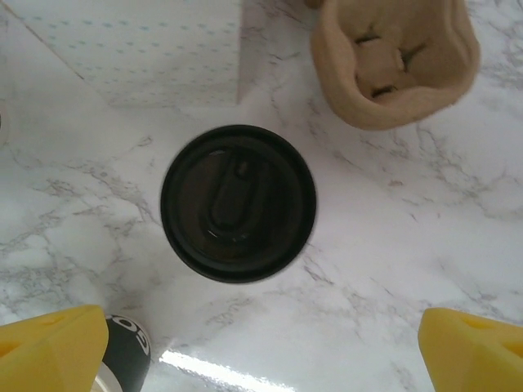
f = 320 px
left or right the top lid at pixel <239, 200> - Left.
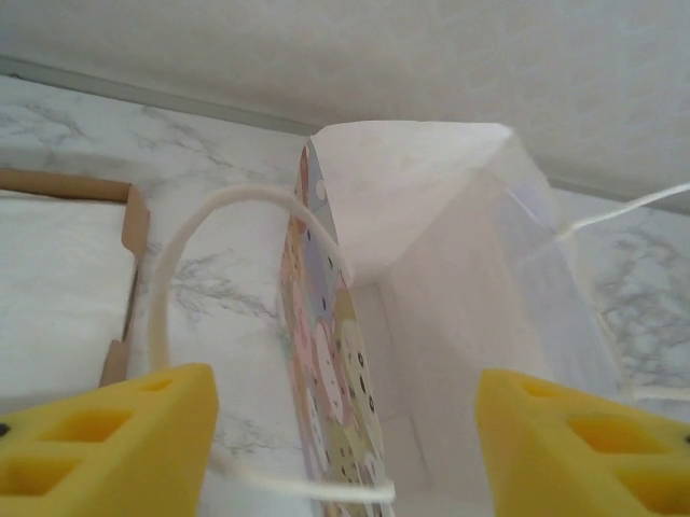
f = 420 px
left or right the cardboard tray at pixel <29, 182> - Left.
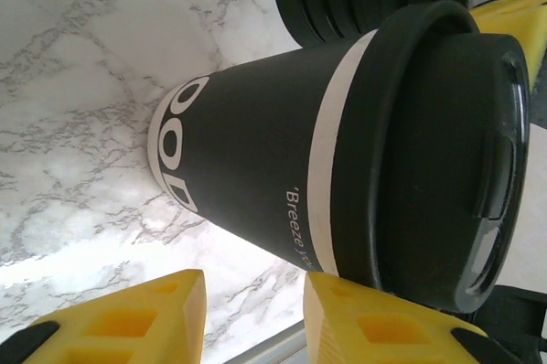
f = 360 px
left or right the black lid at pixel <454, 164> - Right.
